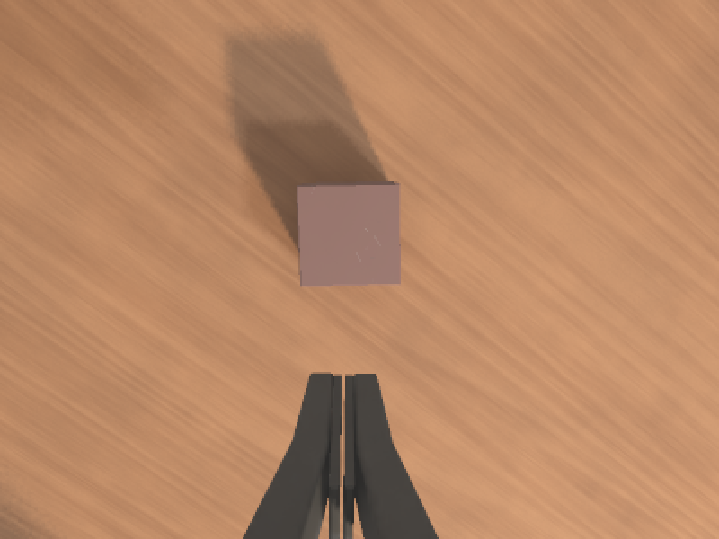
Compute the depth of point 200,112 in camera coordinates.
202 mm
So which is further, the block at 349,234 or point 239,279?
Point 239,279
Length of the straight line joining the block at 349,234 and point 239,279?
72 mm
Estimate depth: point 513,256.
224 mm
How much farther into the scene does point 443,471 lie than point 26,38?
55 mm
If you measured from the camera, would point 505,8 or point 545,327 be closer?
Point 505,8
